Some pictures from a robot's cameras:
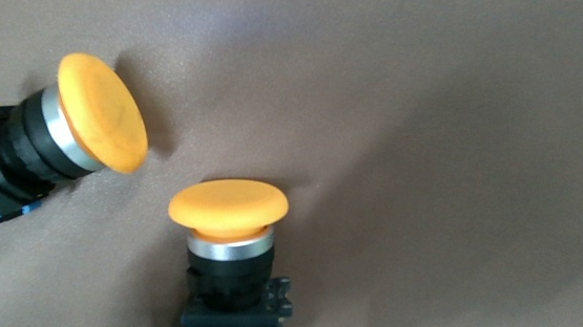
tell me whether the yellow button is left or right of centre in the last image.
Left.
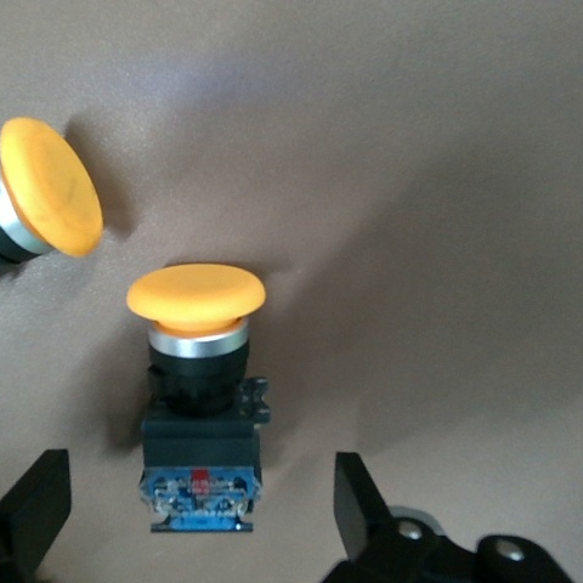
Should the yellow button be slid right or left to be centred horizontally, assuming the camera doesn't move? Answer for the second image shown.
Right.
